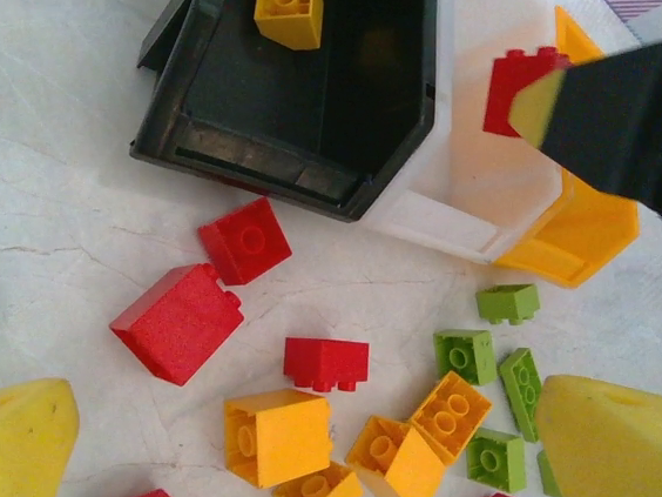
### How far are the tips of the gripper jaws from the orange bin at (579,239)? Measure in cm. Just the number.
36.0

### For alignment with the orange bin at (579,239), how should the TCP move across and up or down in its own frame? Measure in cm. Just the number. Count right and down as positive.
(22.6, 10.0)

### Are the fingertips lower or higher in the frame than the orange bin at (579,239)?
lower

